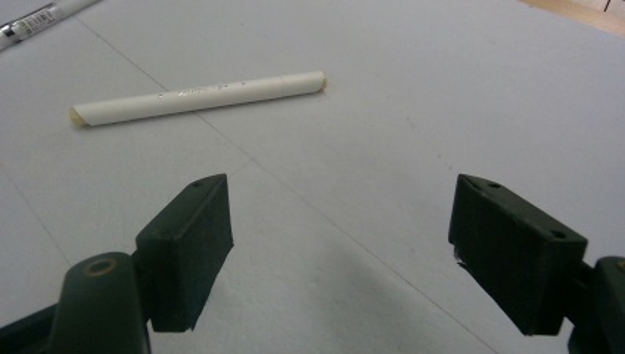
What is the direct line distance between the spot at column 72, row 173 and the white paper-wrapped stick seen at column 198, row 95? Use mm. About 77 mm.
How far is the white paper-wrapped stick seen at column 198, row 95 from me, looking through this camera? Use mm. About 187 mm.
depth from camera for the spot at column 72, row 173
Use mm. About 164 mm.
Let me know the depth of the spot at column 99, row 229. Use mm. About 147 mm.
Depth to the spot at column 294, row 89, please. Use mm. About 199 mm.
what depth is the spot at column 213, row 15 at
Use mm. About 260 mm.
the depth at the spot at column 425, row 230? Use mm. About 154 mm.
